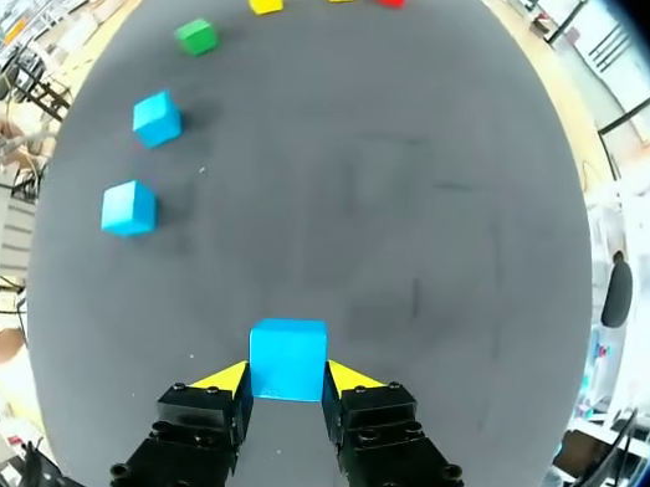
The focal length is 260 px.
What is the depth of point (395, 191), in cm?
17.2
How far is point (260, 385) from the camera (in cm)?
9.3
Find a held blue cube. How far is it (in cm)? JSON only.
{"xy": [290, 357], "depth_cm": 9.2}
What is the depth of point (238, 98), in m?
0.18
